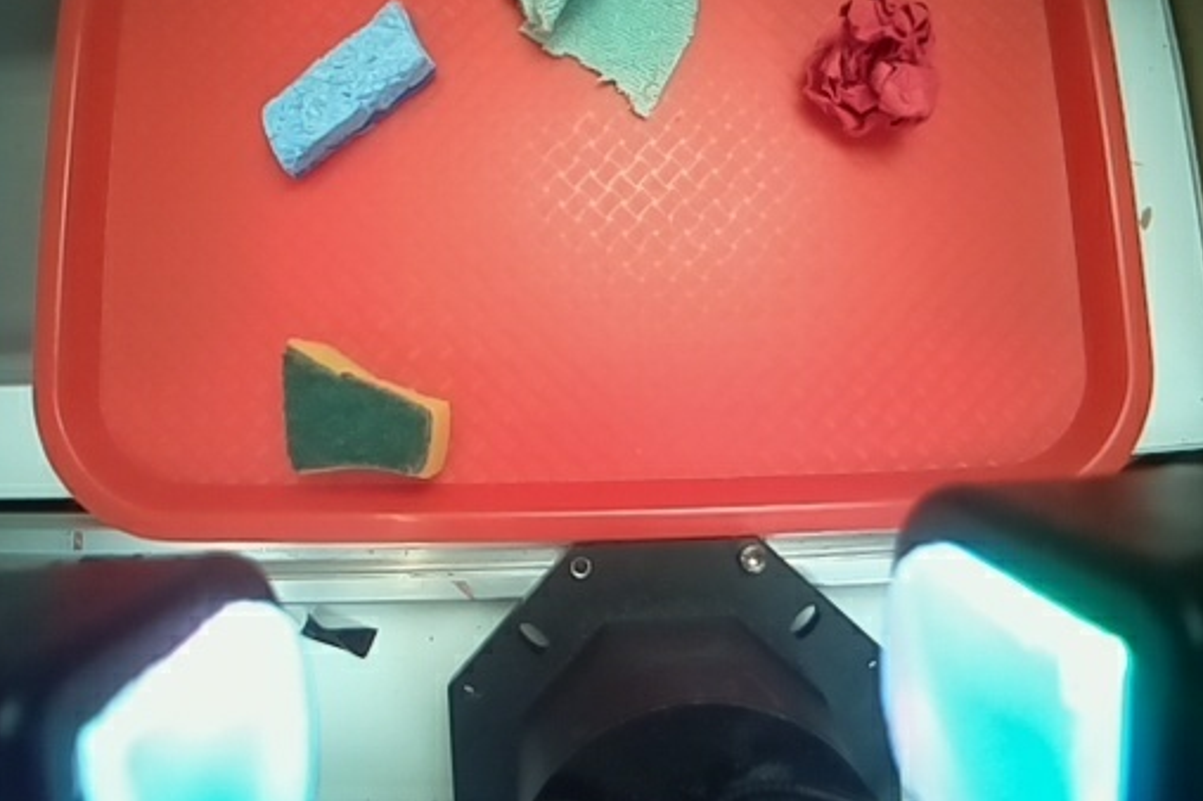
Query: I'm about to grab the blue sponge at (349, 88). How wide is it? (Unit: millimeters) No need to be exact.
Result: 28
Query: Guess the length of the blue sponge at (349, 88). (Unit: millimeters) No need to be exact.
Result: 65
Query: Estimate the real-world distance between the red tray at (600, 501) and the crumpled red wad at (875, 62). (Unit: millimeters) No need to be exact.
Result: 179
